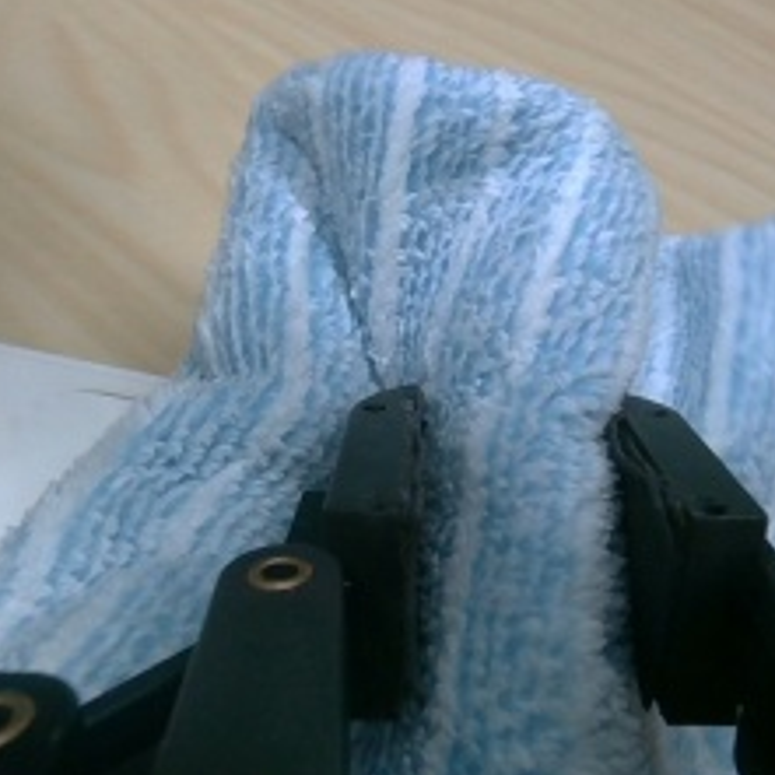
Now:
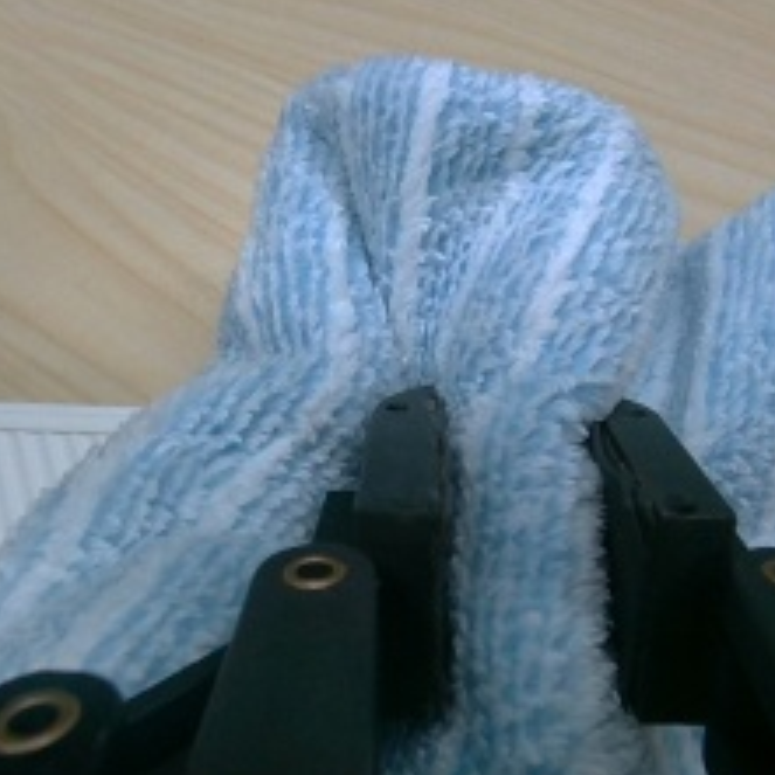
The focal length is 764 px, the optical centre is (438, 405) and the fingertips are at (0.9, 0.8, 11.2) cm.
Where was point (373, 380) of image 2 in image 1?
[595, 395]
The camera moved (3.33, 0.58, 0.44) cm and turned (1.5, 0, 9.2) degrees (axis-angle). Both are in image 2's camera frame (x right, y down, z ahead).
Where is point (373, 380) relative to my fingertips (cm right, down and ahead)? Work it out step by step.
In image 1: (595, 395)
Lens distortion: small
With the camera's turn undone = (595, 395) rotated by (-1.5, 0, -9.2) degrees = (593, 390)
Disparity in x = 593 − 373 = 220 px
Pixels from centre = 593 − 438 = 155 px
Depth = (focal length × move right − pixels from centre × move ahead) ÷ disparity = (764 × 3.33 − 155 × 0.44) ÷ 220 = (2544.12 − 68.2) ÷ 220 = 2475.92 ÷ 220 = 11.3 cm
Right of the camera = (x − centre x) × depth ÷ focal length = (373 − 438) × 11.3 ÷ 764 = -1.0 cm
Down from the camera = (y − centre y) × depth ÷ focal length = (380 − 405) × 11.3 ÷ 764 = -0.4 cm
From the fingertips = (right, down, depth) − fingertips = (-1.0, -0.4, 11.3) − (0.9, 0.8, 11.2) = (-1.9, -1.2, 0.1) cm
Would closing now pinch that exact spot? maybe
